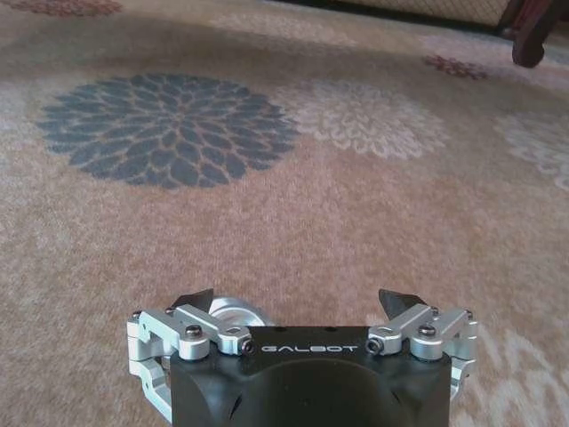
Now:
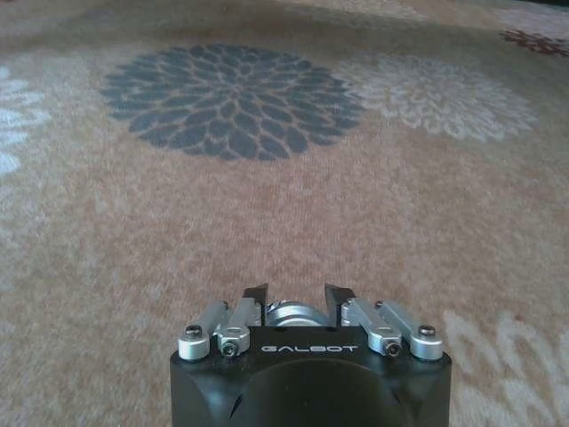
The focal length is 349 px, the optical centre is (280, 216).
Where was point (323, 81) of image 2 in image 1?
[260, 107]
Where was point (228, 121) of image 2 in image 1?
[169, 150]
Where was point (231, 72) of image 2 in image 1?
[172, 101]
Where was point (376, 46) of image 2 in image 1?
[311, 72]
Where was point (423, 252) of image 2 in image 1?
[350, 263]
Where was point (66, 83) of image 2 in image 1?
[0, 116]
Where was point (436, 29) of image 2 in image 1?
[365, 55]
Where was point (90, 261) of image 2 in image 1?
[32, 297]
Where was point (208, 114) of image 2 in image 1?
[150, 144]
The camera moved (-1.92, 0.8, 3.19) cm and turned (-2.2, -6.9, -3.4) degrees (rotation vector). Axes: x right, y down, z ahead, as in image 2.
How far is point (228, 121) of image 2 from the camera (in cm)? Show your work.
Same point in image 1: (169, 150)
Lens distortion: small
With the camera's turn undone = (169, 150) rotated by (2.2, 6.9, 3.4) degrees = (217, 133)
Parallax in y = 133 - 121 = 12 px
Pixels from centre = 133 - 216 = -83 px
Depth = (focal length × move down - pixels from centre × move ahead) / parallax = (349 × 0.8 - (-83) × 3.19) / 12 = (279.2 - (-264.77)) / 12 = 543.97 / 12 = 45.3 cm
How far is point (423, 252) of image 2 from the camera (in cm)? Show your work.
Same point in image 1: (350, 263)
Lens distortion: small
With the camera's turn undone = (350, 263) rotated by (2.2, 6.9, 3.4) degrees = (392, 256)
Parallax in x = 392 - 423 = -31 px
Pixels from centre = 392 - 280 = 112 px
Depth = (focal length × move right - pixels from centre × move ahead) / parallax = (349 × (-1.92) - 112 × 3.19) / (-31) = (-670.08 - 357.28) / (-31) = -1027.36 / (-31) = 33.1 cm
